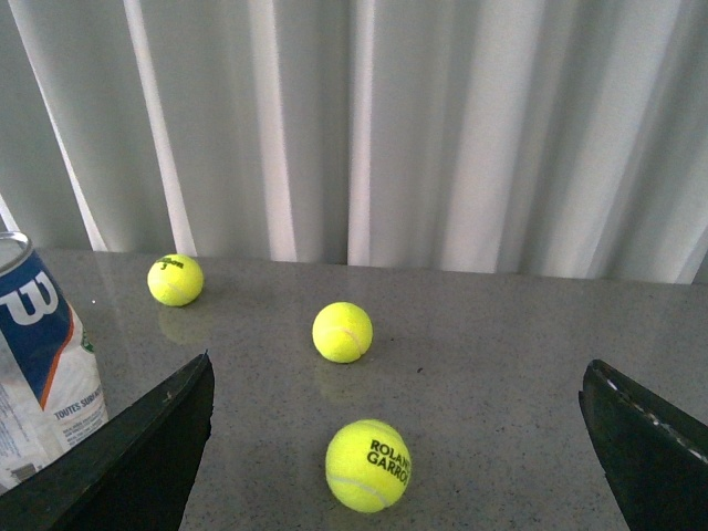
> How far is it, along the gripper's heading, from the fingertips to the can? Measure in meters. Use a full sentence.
Along the gripper's pointing direction, the can lies ahead of the fingertips by 0.108 metres.
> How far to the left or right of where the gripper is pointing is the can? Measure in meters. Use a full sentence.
The left/right gap between the gripper fingers and the can measures 0.189 metres left.
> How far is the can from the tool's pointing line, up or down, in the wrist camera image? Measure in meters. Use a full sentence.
In the end effector frame, the vertical misalignment between the approach axis and the can is 0.131 metres down.
